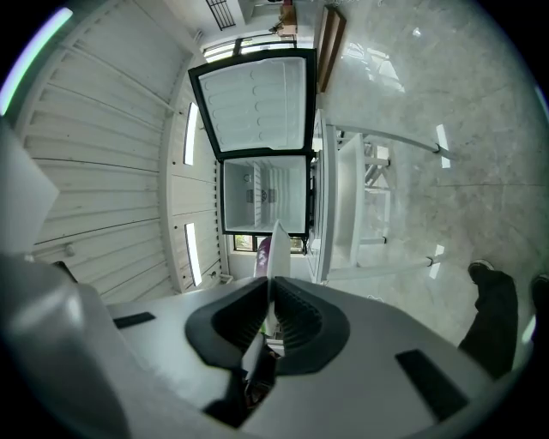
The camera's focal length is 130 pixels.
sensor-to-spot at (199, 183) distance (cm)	268
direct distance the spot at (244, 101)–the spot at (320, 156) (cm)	37
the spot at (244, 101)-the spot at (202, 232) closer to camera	spot at (244, 101)
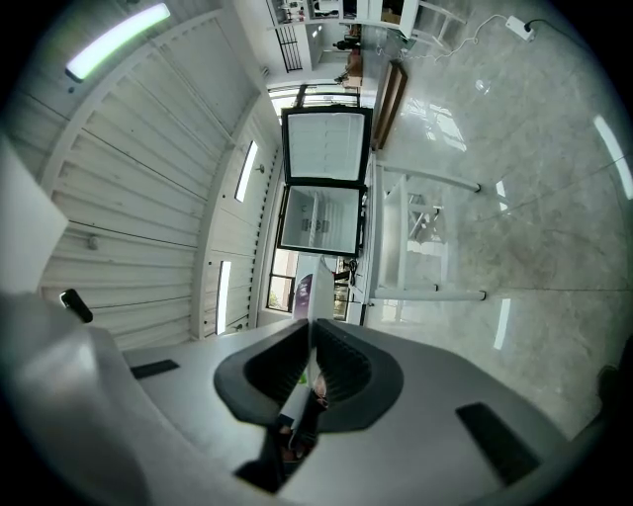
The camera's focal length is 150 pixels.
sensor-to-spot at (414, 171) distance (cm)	69
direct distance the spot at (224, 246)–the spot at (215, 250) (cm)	24
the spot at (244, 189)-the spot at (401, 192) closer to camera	spot at (401, 192)
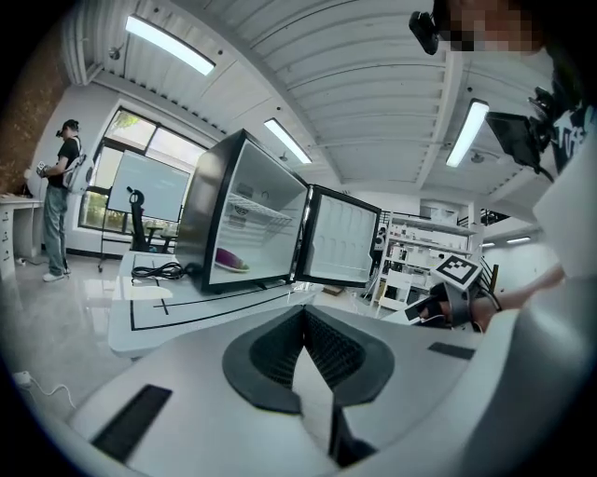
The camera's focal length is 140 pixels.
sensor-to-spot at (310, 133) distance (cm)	200
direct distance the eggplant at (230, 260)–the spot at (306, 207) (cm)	40
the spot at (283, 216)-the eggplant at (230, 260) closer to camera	eggplant at (230, 260)
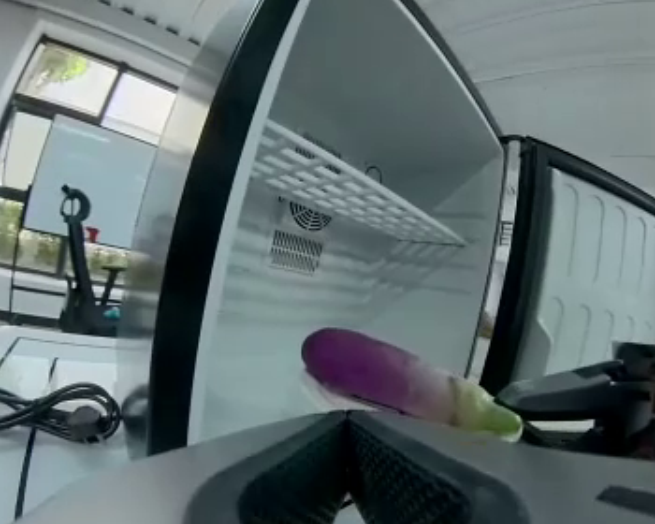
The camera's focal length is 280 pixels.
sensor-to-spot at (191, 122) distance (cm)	15
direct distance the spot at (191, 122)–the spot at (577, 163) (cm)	51
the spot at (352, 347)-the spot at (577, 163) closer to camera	spot at (352, 347)
